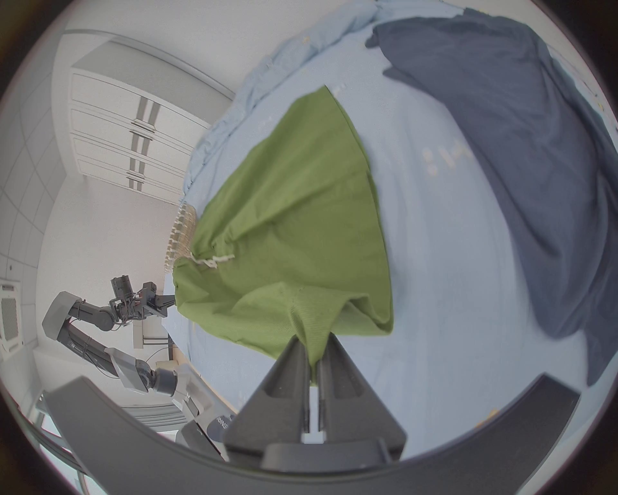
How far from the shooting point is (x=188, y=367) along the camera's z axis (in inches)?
15.42

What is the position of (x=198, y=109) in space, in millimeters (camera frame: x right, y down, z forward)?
(-872, -1095, 927)

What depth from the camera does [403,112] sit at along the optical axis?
0.15 meters

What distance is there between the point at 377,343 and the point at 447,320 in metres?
0.06

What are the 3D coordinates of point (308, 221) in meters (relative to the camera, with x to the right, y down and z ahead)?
(0.000, -0.030, 0.193)

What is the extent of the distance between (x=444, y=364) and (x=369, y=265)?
0.10m

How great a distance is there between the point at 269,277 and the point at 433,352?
19.5 centimetres

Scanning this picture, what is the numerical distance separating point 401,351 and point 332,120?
29.8cm

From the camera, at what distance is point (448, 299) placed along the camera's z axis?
0.328ft

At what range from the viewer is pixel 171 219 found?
2152 millimetres

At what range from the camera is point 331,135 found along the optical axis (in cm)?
20.4

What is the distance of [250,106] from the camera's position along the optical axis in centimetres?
50.2

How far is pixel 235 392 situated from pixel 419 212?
15.23 inches

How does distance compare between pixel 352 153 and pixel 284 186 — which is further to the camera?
pixel 284 186

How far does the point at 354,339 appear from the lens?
0.457 ft

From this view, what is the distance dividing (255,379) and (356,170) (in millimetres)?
312

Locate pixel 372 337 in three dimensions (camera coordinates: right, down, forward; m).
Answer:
(0.056, 0.078, 0.130)

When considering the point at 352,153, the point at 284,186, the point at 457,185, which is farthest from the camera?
the point at 284,186

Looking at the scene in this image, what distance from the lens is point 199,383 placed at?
13.03 inches

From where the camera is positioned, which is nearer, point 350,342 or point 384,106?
point 350,342

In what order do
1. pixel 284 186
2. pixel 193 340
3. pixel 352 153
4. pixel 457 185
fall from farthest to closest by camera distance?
pixel 193 340 > pixel 284 186 > pixel 352 153 > pixel 457 185

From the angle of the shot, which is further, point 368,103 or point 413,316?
point 368,103

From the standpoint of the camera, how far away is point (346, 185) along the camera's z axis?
0.16 m
